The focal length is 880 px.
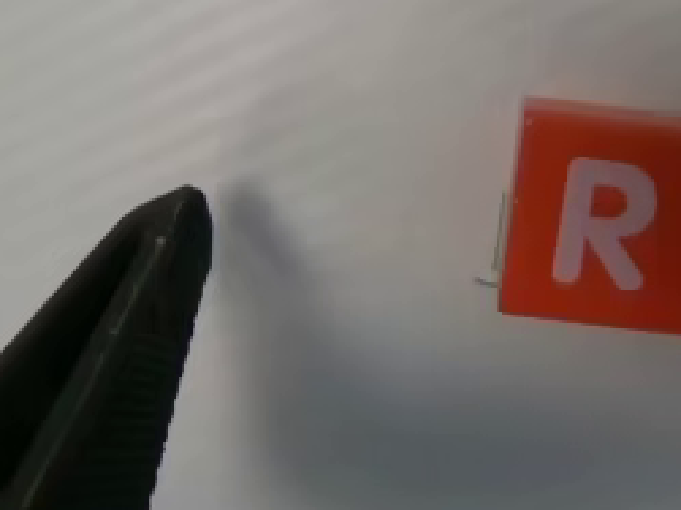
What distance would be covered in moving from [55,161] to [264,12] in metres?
0.040

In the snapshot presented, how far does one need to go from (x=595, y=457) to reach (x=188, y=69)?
8.9 centimetres

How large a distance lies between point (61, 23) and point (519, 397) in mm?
90

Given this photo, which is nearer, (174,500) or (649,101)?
(649,101)

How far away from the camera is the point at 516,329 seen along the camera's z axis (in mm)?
137

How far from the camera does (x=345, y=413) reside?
14.6 centimetres

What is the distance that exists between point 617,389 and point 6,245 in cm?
10.0

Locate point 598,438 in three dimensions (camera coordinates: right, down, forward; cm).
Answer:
(4.3, 3.0, 14.0)

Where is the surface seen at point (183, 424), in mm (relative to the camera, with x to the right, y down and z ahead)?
(-26, 28, 152)

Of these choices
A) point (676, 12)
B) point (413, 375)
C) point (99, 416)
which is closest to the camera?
point (99, 416)

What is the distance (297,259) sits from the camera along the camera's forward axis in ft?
0.459

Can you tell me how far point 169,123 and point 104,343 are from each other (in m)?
0.050

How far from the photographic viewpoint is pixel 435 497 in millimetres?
148

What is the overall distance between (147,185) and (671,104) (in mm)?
80

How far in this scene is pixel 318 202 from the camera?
0.137 meters

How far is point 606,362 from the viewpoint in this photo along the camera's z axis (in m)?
0.136

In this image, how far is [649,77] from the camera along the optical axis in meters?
0.122

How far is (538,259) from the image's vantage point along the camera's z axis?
0.388 ft

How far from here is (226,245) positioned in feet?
0.463

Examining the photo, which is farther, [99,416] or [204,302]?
[204,302]

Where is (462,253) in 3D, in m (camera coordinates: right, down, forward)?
(0.019, 0.000, 0.135)

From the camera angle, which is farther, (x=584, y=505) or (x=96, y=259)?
(x=584, y=505)

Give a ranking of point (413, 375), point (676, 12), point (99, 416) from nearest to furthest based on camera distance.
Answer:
1. point (99, 416)
2. point (676, 12)
3. point (413, 375)
